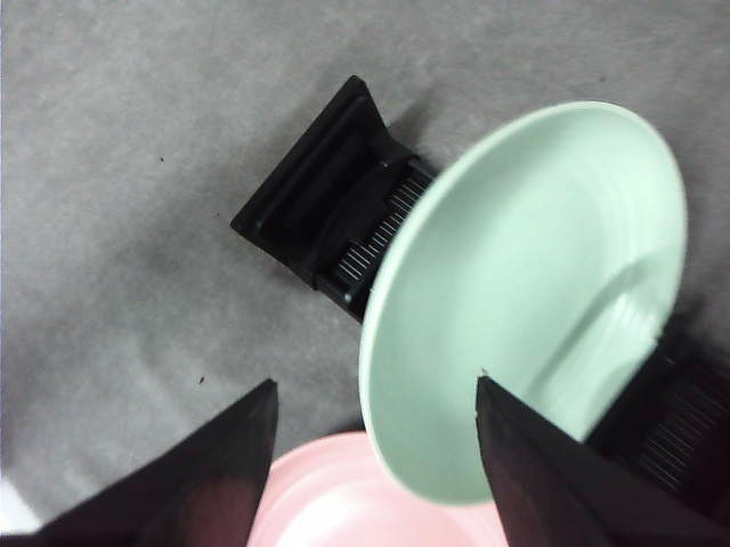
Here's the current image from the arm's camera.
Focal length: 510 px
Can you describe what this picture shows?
A pale green plate leans in a black ridged holder on a grey surface, with a round pink dish below it and two dark gripper fingers at the bottom edge.
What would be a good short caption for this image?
Gripper approaching a pale green plate in a black rack
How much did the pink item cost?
I can't tell its price from the photo.
What's the camera's distance to the green plate near (536, 286)? Round it. Don't use digits.
ten inches
